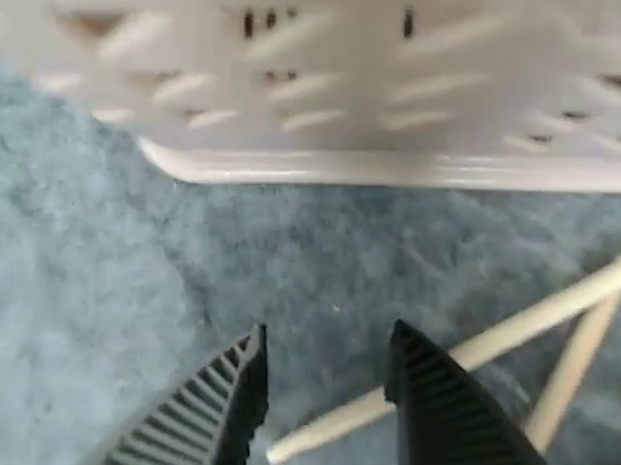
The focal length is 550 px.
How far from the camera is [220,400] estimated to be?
96mm

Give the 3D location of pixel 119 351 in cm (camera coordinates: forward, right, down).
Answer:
(14.9, -5.1, 3.2)

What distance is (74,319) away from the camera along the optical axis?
0.150m

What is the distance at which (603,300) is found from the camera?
130mm

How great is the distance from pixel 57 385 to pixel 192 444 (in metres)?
0.083

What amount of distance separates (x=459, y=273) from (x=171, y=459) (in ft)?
0.279

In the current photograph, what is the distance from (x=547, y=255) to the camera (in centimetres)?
13.7

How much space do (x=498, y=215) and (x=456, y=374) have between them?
5.0cm

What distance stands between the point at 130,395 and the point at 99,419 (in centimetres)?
1.2

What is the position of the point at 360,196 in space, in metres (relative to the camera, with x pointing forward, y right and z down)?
(0.141, 0.013, -0.009)

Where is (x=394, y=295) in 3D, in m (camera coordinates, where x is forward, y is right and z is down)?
(0.142, 0.022, 0.016)

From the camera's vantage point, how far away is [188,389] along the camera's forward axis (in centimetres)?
9.8

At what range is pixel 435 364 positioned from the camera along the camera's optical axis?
107 mm

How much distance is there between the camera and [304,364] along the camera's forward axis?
14.6 centimetres

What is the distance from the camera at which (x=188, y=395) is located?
97 millimetres

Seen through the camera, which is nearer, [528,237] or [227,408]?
[227,408]

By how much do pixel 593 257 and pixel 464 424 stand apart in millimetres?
68

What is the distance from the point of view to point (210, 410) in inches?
3.69
